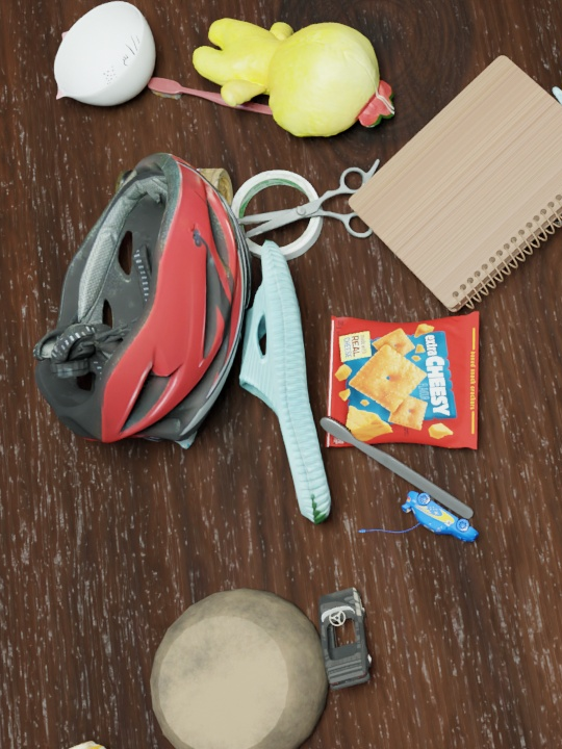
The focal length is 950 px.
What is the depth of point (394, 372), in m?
0.890
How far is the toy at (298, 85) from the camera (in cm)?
96.8
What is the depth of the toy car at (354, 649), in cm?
85.3
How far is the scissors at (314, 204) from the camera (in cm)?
95.2
